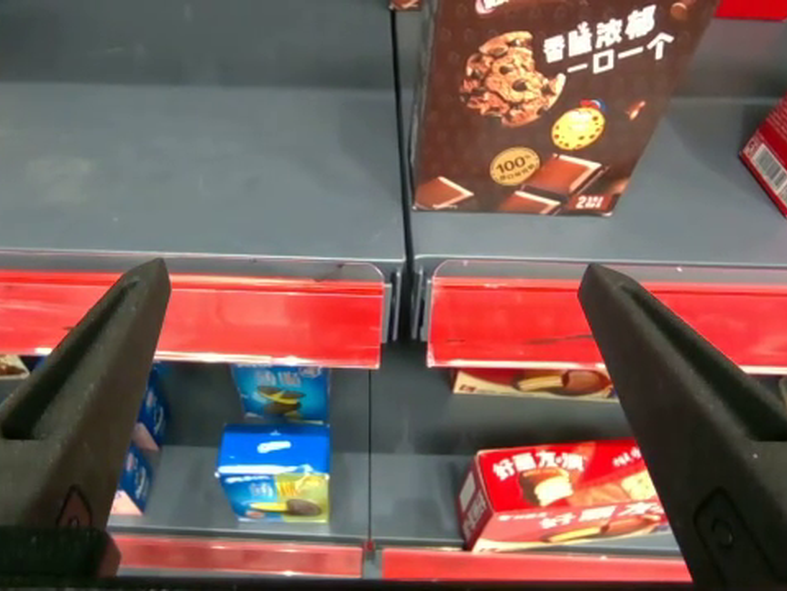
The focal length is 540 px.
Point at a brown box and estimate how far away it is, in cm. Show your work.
Pixel: (551, 73)
Opposite edges: (417, 107), (664, 107)
Size in the image = 664 - 417 = 247 px
Real size: about 8.9 cm
Depth = focal length * real size / size in the image = 540 * 8.9 / 247 = 19.5 cm
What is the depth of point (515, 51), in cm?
18.1
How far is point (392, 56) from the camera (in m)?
0.33
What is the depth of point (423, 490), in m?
0.54
